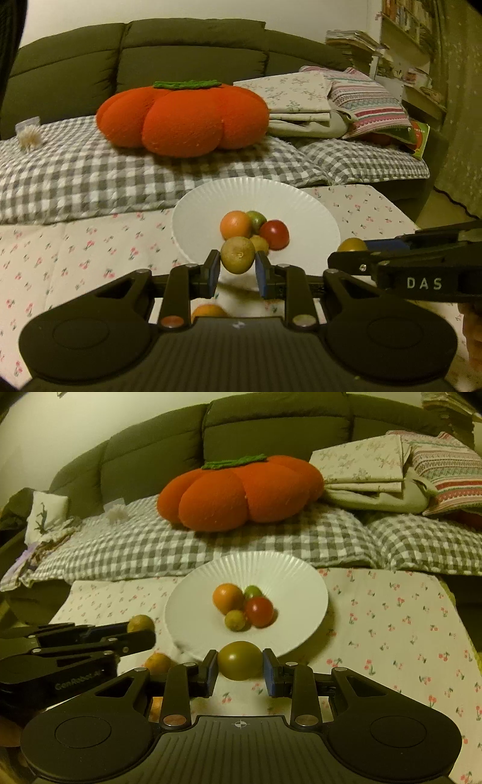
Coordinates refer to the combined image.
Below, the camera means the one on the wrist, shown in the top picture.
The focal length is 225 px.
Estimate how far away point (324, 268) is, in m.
0.21
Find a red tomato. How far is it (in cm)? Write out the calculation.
Position in the image: (274, 234)
Edges: (266, 222), (285, 247)
Span in pixels = sqrt((285 - 266)^2 + (247 - 222)^2) = 31 px
True span: about 4.0 cm
Depth = focal length * true span / span in pixels = 225 * 4.0 / 31 = 29.0 cm
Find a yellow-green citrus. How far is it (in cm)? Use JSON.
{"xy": [237, 255], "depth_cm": 14.3}
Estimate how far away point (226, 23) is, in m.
0.70
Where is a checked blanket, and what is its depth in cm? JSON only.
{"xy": [90, 169], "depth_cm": 30.1}
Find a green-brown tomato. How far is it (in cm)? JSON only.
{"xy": [351, 245], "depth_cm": 16.2}
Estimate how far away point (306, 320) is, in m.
0.06
